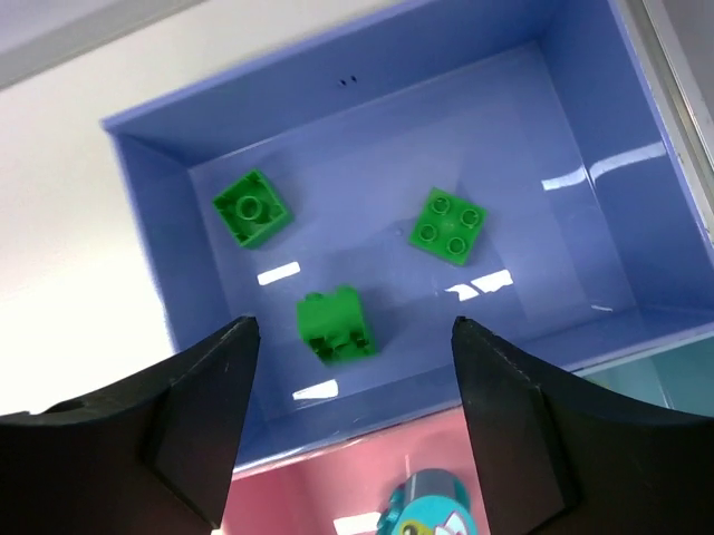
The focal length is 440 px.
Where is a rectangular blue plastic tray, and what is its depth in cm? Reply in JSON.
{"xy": [509, 105], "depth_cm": 24.4}
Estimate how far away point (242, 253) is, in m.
0.259
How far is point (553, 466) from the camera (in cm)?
7.2
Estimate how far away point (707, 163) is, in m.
0.254
